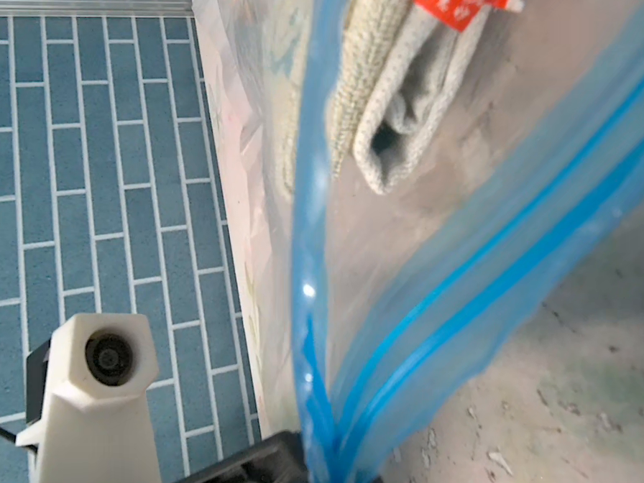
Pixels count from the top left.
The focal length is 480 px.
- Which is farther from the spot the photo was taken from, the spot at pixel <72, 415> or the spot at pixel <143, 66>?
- the spot at pixel <143, 66>
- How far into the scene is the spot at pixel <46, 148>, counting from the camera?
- 64.5cm
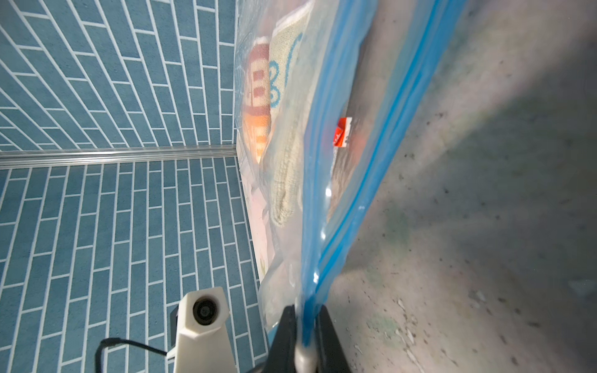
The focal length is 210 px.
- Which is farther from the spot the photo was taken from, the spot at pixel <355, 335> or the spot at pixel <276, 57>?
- the spot at pixel <276, 57>
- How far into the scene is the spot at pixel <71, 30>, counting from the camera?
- 40.9cm
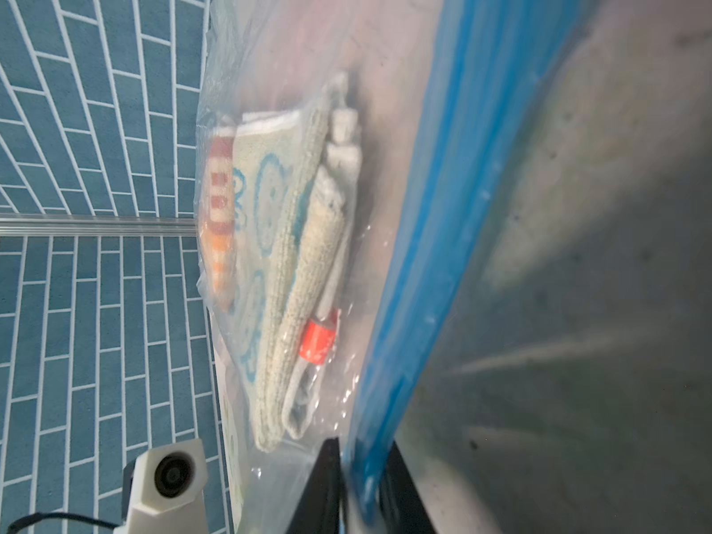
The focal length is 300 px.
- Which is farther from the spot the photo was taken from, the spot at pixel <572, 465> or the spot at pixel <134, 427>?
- the spot at pixel <134, 427>
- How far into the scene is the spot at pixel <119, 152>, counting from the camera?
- 56.9cm
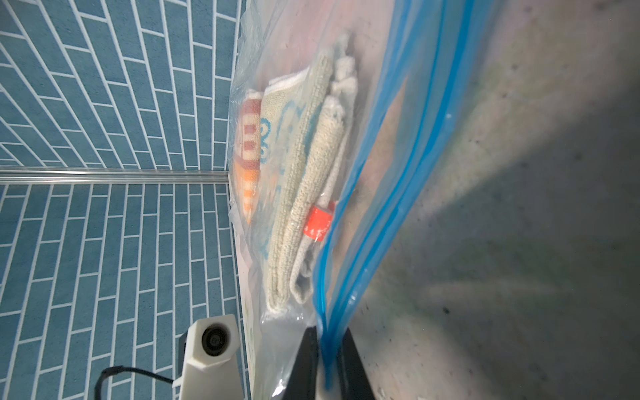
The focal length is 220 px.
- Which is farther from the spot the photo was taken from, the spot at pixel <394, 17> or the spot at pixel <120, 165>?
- the spot at pixel <120, 165>
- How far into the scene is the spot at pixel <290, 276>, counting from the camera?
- 15.3cm
